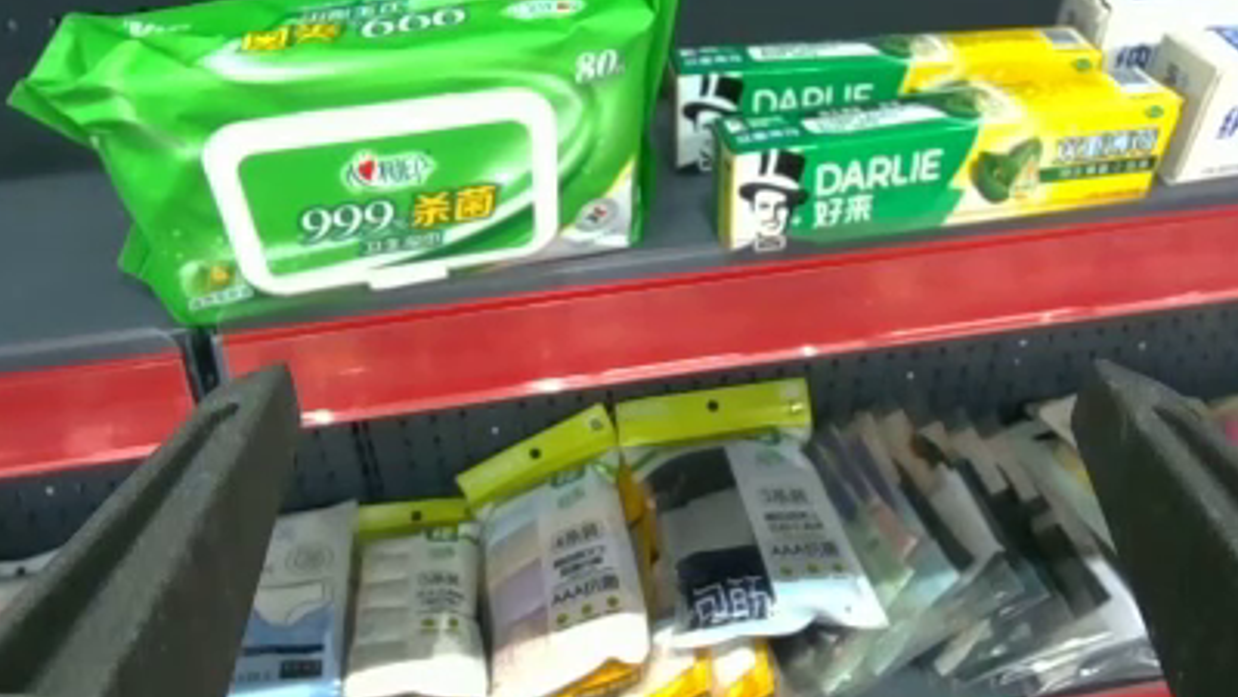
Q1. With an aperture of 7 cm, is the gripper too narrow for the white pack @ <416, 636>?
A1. yes

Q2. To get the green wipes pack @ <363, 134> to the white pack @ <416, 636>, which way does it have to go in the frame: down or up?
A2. down

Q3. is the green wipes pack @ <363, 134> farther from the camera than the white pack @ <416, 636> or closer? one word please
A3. closer

